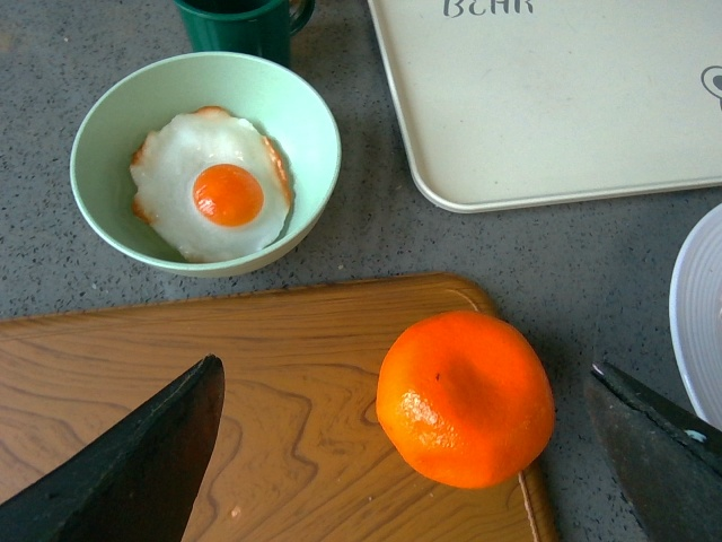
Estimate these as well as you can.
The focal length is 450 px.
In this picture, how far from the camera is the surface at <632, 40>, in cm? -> 35.9
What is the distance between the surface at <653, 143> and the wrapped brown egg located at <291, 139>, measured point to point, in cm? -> Wrapped brown egg not visible
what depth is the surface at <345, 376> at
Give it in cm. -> 23.0
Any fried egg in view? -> Yes
